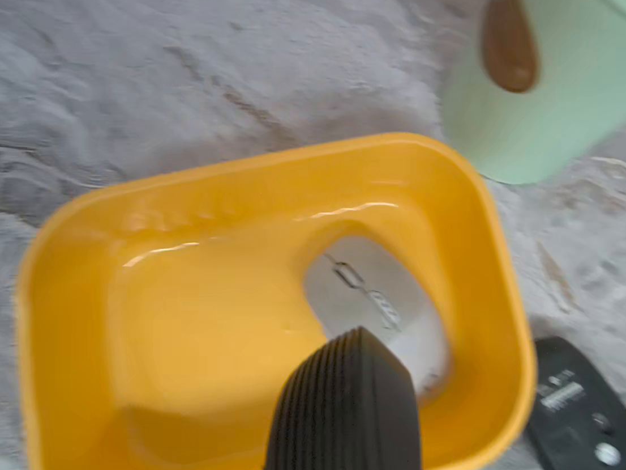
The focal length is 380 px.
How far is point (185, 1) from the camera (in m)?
0.276
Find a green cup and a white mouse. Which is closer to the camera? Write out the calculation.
Green cup: pixel (625, 16), depth ≈ 13.4 cm
White mouse: pixel (361, 290), depth ≈ 21.5 cm
Compare the depths: 13.4 < 21.5
Closer: green cup
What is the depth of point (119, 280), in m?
0.244
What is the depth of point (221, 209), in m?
0.233
